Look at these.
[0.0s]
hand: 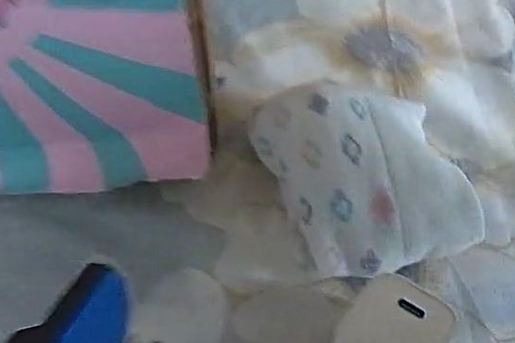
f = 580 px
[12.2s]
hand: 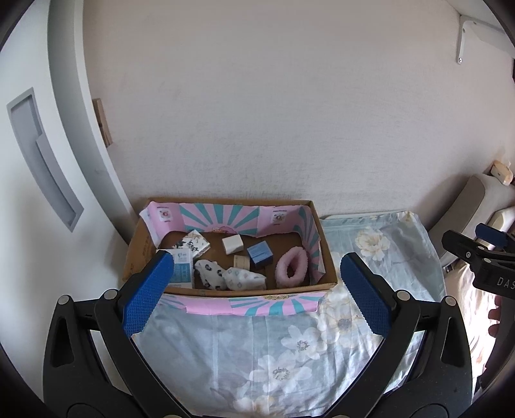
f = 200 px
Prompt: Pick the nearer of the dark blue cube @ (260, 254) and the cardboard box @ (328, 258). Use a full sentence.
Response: Between the dark blue cube @ (260, 254) and the cardboard box @ (328, 258), the one that comes first in depth is the cardboard box.

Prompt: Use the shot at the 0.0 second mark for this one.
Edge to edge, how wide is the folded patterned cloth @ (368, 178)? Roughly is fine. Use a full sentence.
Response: Side to side, the width of the folded patterned cloth @ (368, 178) is about 5 cm.

